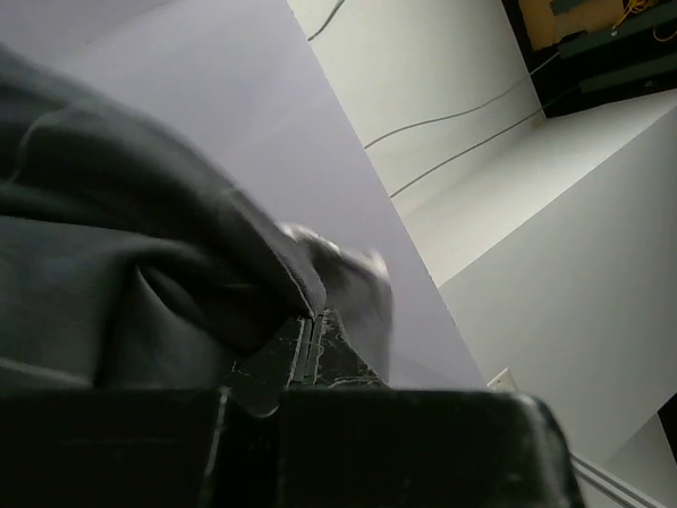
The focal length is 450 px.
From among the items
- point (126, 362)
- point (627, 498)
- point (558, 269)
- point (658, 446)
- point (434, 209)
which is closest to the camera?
point (126, 362)

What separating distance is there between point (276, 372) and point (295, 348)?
15mm

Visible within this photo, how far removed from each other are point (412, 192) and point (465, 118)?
1.135ft

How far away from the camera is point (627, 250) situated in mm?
1251

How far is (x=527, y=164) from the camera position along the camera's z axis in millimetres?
1452

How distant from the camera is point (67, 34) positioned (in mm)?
665

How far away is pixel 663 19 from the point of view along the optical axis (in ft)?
4.29

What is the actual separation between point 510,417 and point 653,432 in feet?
9.29

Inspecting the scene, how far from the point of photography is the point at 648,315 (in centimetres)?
131.1

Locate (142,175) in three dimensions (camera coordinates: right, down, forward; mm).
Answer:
(-76, -31, 172)

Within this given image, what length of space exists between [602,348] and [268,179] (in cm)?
106.8

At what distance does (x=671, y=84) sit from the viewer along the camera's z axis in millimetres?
1397

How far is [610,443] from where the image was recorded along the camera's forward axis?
51.54 inches

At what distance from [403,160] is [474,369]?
81.9 centimetres

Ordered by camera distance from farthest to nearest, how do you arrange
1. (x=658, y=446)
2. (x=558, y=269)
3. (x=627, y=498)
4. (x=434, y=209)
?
(x=658, y=446) > (x=434, y=209) > (x=558, y=269) > (x=627, y=498)

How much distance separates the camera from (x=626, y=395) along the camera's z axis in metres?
1.31

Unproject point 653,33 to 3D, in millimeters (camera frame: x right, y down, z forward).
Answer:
(944, -660, 1349)

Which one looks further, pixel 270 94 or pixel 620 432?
pixel 620 432

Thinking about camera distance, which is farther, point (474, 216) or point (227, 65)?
point (474, 216)

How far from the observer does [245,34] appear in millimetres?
757

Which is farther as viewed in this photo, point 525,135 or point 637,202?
point 525,135

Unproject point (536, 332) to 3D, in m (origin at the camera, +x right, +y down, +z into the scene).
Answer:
(0.520, 0.207, 1.163)

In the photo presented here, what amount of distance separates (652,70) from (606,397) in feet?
3.37
